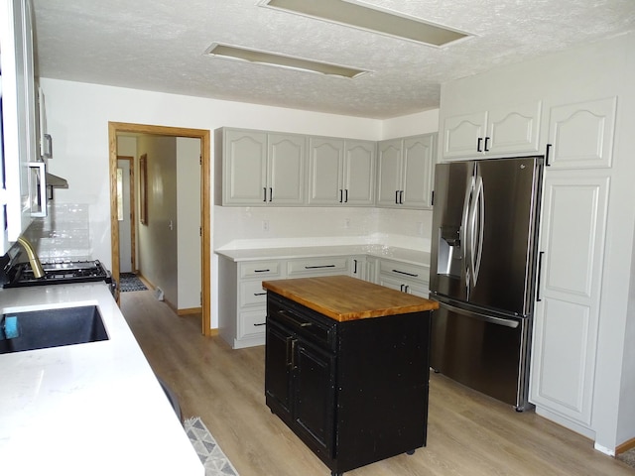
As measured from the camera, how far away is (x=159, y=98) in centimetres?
418

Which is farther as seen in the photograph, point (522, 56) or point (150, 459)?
point (522, 56)

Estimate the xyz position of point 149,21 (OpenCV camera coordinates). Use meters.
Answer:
(-0.90, -1.16, 2.42)

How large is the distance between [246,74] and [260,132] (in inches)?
36.6

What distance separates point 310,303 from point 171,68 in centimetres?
214

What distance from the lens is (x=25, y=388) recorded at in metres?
1.28

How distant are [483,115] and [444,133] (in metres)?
0.38

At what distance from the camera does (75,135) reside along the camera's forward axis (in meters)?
3.86

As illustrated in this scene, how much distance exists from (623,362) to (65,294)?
10.3 feet

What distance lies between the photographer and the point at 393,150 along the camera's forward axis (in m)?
4.71

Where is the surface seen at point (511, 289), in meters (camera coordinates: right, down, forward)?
(1.29, 0.34, 3.01)

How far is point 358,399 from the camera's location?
227cm

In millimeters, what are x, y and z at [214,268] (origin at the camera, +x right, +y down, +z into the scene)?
(-1051, 310, 4621)

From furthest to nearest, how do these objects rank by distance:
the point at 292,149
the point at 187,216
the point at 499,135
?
the point at 187,216
the point at 292,149
the point at 499,135

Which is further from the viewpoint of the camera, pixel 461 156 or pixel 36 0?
pixel 461 156

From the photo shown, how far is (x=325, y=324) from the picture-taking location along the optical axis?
2277mm

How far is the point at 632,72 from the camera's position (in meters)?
2.42

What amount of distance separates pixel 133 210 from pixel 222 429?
607 cm

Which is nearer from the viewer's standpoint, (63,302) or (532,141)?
(63,302)

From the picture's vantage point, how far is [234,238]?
4.70 meters

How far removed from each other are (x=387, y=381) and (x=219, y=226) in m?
2.78

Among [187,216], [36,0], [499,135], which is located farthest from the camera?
[187,216]

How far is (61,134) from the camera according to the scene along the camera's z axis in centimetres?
381
